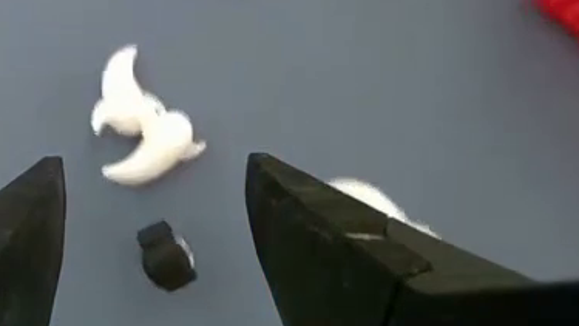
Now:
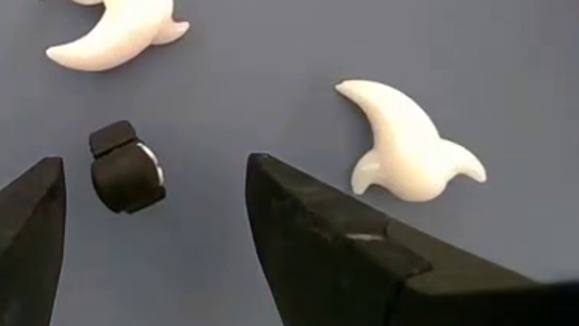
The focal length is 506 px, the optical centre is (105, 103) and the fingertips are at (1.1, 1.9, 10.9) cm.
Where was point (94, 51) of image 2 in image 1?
[136, 168]
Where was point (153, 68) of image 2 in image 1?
[182, 179]
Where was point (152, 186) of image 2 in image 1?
[185, 269]
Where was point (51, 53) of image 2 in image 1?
[104, 170]
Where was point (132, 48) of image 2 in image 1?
[164, 164]
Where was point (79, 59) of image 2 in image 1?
[125, 174]
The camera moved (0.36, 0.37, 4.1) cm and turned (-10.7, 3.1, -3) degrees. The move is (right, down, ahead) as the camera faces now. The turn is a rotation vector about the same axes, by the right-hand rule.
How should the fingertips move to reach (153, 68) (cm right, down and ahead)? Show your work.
In image 1: (182, 179)
Lens distortion: small
Without the rotation = (182, 179) rotated by (10.7, -3.1, 3) degrees = (152, 87)
Parallax in y = 87 - 68 = 19 px
Pixels from centre = 87 - 103 = -16 px
Depth = (focal length * move down - pixels from centre * move ahead) / parallax = (506 * 0.37 - (-16) * 4.1) / 19 = (187.22 - (-65.6)) / 19 = 252.82 / 19 = 13.3 cm
Right of the camera = (x - centre x) * depth / focal length = (153 - 105) * 13.3 / 506 = 1.3 cm
Down from the camera = (y - centre y) * depth / focal length = (68 - 103) * 13.3 / 506 = -0.9 cm
From the fingertips = (right, down, depth) - fingertips = (1.3, -0.9, 13.3) - (1.1, 1.9, 10.9) = (0.2, -2.8, 2.4) cm
Between the fingers? no
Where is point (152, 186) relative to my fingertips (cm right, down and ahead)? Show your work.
In image 1: (185, 269)
Lens distortion: small, but the point shifts too little to triangulate reliably
Depth ≈ 11.4 cm
Right of the camera = (x - centre x) * depth / focal length = (152 - 105) * 11.4 / 506 = 1.1 cm
Down from the camera = (y - centre y) * depth / focal length = (186 - 103) * 11.4 / 506 = 1.9 cm
From the fingertips = (right, down, depth) - fingertips = (1.1, 1.9, 11.4) - (1.1, 1.9, 10.9) = (0.0, 0.0, 0.5) cm
Between the fingers? yes
